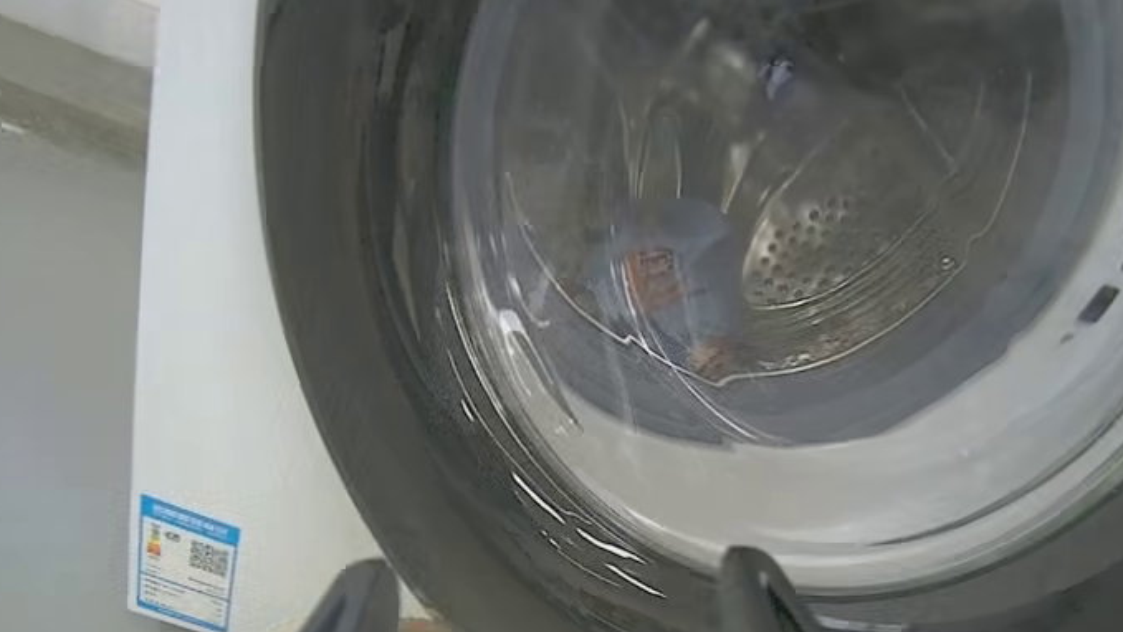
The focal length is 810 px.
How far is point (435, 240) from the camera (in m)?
0.391
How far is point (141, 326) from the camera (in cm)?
43.8
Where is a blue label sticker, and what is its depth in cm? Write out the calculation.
Position in the image: (182, 543)
Endpoints: (138, 558), (234, 572)
Size in pixels = √((234 − 138)² + (572 − 558)²) = 97 px
Actual size ≈ 6.6 cm
Depth = focal length × actual size ÷ size in pixels = 810 × 6.6 ÷ 97 = 55.1 cm
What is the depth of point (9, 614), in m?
0.546
